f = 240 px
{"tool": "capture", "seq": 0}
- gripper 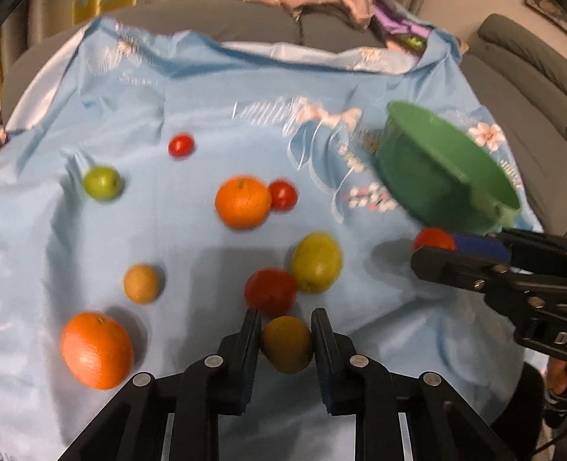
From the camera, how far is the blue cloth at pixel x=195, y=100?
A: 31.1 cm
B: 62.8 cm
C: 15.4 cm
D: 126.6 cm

A

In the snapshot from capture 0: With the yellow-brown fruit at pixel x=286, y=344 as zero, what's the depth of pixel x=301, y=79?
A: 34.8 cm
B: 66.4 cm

A

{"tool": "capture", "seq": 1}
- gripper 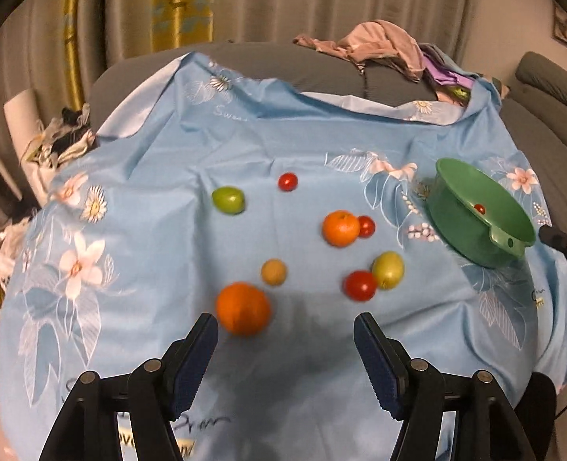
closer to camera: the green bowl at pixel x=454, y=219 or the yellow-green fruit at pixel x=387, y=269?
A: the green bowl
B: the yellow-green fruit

B

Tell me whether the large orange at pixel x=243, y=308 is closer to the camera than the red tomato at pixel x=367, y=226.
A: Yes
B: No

A

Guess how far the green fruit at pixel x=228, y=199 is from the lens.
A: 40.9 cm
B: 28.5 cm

B

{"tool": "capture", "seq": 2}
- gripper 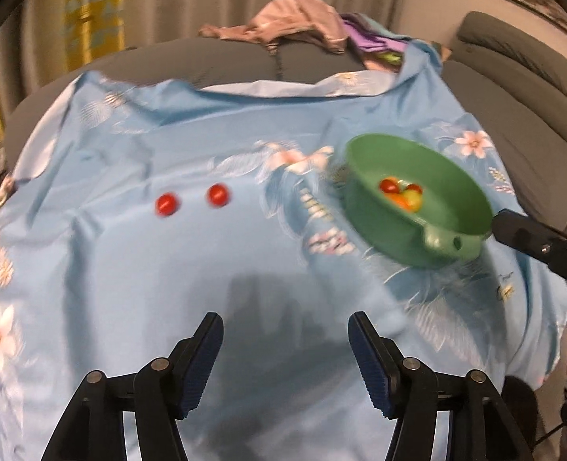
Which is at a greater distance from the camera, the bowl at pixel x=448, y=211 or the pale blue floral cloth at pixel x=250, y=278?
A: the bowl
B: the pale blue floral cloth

A

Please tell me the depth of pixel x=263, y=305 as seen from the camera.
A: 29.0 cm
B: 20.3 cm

B

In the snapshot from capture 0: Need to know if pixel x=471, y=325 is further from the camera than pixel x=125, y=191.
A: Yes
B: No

B

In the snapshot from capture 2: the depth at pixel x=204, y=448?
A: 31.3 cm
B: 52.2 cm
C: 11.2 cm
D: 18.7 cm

C

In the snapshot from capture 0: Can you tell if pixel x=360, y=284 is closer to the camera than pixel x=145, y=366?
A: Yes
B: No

B

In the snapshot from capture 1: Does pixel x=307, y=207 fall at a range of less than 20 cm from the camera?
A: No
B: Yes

A

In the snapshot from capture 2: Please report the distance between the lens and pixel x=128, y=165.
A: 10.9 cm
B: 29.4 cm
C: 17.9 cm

B

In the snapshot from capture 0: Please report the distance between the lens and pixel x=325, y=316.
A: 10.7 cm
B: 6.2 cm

A

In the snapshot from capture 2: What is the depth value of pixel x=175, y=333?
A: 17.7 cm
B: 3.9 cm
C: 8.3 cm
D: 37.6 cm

A

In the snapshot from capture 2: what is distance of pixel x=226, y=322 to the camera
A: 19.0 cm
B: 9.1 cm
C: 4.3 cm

A

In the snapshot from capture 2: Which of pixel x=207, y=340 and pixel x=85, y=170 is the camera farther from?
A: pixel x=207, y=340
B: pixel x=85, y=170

B

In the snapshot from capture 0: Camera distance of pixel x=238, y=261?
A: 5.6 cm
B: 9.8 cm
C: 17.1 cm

C

